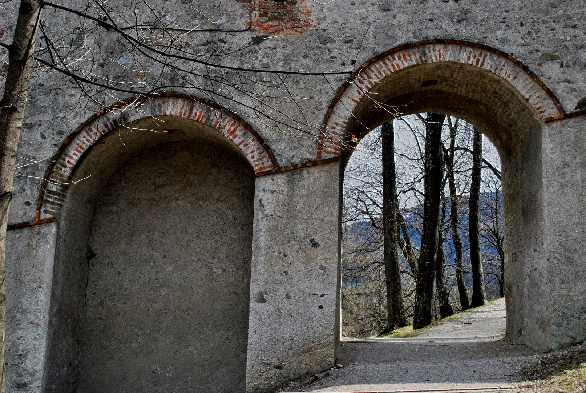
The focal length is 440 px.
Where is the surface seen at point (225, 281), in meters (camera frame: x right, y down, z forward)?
(-0.98, 1.23, 6.45)

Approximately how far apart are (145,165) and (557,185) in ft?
18.3

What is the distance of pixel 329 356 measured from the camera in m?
5.13

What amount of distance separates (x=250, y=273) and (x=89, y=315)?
2.50 meters

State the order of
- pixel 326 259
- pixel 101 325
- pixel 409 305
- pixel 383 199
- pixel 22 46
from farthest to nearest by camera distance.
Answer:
pixel 409 305
pixel 383 199
pixel 101 325
pixel 326 259
pixel 22 46

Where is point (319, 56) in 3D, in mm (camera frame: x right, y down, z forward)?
(351, -1819, 5789)

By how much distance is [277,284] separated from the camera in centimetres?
525

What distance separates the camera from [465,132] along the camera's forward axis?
13.9 m

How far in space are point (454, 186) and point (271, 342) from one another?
11752mm

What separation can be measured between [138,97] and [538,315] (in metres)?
5.46

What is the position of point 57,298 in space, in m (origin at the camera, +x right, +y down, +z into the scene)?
(-2.94, 1.27, 5.54)

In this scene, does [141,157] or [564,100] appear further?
[141,157]

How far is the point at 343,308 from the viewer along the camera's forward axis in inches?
680

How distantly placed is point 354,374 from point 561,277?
260cm

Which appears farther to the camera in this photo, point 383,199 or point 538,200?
point 383,199

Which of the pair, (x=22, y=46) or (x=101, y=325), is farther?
(x=101, y=325)

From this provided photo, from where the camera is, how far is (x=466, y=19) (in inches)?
225

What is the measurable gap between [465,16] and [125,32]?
4506 millimetres

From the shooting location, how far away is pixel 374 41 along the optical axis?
18.8ft

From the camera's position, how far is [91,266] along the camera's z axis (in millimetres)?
6422

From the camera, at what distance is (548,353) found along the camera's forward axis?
16.3 ft

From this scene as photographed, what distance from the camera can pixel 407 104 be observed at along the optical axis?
6.89 meters

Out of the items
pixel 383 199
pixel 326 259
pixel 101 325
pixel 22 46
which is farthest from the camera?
pixel 383 199
